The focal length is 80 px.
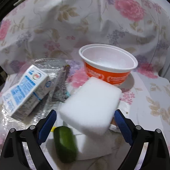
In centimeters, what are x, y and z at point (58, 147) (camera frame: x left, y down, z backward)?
(3.6, 8.4, -8.0)

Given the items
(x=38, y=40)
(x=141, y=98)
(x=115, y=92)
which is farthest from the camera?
(x=38, y=40)

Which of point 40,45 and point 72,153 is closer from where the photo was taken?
point 72,153

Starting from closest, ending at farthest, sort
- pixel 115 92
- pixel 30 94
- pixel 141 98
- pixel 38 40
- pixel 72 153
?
pixel 72 153, pixel 30 94, pixel 115 92, pixel 141 98, pixel 38 40

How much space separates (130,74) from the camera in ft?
0.787

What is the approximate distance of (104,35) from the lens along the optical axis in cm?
20.1

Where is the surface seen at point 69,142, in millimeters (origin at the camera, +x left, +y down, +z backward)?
(22, 78, -88)

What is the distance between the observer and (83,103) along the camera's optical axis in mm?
112

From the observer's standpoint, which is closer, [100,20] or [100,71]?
[100,71]

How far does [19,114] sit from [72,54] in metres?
0.227

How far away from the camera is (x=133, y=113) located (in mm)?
142

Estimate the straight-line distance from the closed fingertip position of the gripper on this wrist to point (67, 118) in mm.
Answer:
35

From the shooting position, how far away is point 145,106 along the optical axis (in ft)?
0.482

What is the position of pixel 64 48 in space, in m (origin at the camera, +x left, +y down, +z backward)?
(0.064, -0.116, -0.232)

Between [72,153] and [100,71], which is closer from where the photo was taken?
[72,153]

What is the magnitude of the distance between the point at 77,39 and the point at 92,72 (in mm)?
126

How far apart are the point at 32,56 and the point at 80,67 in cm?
17.7

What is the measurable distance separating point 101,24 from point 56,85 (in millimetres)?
203

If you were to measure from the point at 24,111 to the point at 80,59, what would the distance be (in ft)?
0.734

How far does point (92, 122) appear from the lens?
0.302ft

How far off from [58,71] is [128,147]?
0.225 m

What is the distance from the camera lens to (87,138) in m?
0.105

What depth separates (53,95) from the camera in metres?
0.157

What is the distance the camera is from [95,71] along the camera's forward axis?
155 mm

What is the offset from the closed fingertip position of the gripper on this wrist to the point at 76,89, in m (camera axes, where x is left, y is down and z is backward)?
(0.022, -0.032, -0.065)

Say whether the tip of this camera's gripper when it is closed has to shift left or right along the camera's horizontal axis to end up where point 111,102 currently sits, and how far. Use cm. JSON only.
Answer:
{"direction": "right", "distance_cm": 4.0}

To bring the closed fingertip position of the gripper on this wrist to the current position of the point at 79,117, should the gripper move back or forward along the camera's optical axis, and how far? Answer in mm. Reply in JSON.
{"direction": "back", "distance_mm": 31}
